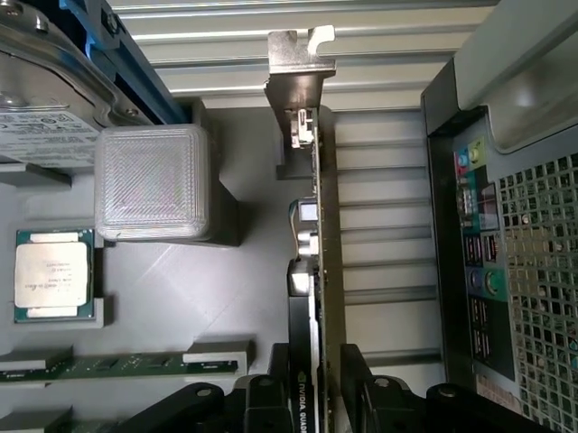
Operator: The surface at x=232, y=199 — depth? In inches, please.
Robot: 7.4
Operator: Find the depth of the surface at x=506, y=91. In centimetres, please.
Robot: 16.4
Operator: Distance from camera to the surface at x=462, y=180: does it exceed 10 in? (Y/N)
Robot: N
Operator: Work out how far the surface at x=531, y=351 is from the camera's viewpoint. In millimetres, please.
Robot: 154
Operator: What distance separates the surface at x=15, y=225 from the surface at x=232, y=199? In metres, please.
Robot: 0.146
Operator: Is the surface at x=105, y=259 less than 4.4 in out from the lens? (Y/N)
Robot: N
